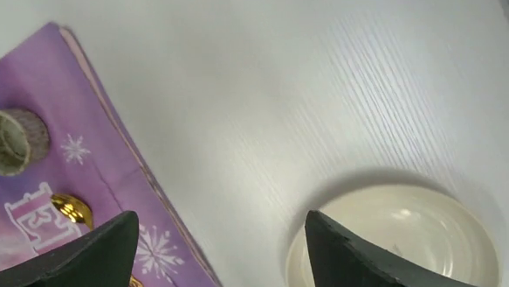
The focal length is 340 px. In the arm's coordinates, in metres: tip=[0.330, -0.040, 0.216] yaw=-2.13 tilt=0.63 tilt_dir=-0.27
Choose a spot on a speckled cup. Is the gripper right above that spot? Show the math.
Speckled cup: at (9, 139)
Going straight down, the gripper lands at: (265, 133)
Error right in the image ≈ -0.297 m
Error up in the image ≈ -0.019 m
Image right, in the arm's axes = (cos(yaw), sin(yaw)) = (cos(-2.13), sin(-2.13)) = (-0.531, -0.848)
Image up, in the arm's axes = (-sin(yaw), cos(yaw)) = (0.848, -0.531)
Move = error right · image right + error up · image up = -0.297 · (-0.531, -0.848) + (-0.019) · (0.848, -0.531) = (0.142, 0.262) m
Target = tip + move = (0.330, -0.040) + (0.142, 0.262) = (0.472, 0.222) m
Distance to move = √(0.142² + 0.262²) = 0.298 m
Lined up (within 0.02 m)? 0.298 ≥ 0.02, so no
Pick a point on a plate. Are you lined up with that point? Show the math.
Plate: at (420, 224)
Going straight down, the gripper lands at: (265, 133)
Error right in the image ≈ 0.157 m
Error up in the image ≈ -0.082 m
Image right, in the arm's axes = (cos(yaw), sin(yaw)) = (cos(-2.13), sin(-2.13)) = (-0.531, -0.848)
Image up, in the arm's axes = (-sin(yaw), cos(yaw)) = (0.848, -0.531)
Move = error right · image right + error up · image up = 0.157 · (-0.531, -0.848) + (-0.082) · (0.848, -0.531) = (-0.153, -0.090) m
Target = tip + move = (0.330, -0.040) + (-0.153, -0.090) = (0.177, -0.130) m
Distance to move = √((-0.153)² + (-0.090)²) = 0.178 m
Lined up (within 0.02 m)? 0.178 ≥ 0.02, so no
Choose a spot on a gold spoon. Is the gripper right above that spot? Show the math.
Gold spoon: at (69, 205)
Going straight down, the gripper lands at: (265, 133)
Error right in the image ≈ -0.219 m
Error up in the image ≈ -0.090 m
Image right, in the arm's axes = (cos(yaw), sin(yaw)) = (cos(-2.13), sin(-2.13)) = (-0.531, -0.848)
Image up, in the arm's axes = (-sin(yaw), cos(yaw)) = (0.848, -0.531)
Move = error right · image right + error up · image up = -0.219 · (-0.531, -0.848) + (-0.090) · (0.848, -0.531) = (0.040, 0.234) m
Target = tip + move = (0.330, -0.040) + (0.040, 0.234) = (0.370, 0.194) m
Distance to move = √(0.040² + 0.234²) = 0.237 m
Lined up (within 0.02 m)? 0.237 ≥ 0.02, so no
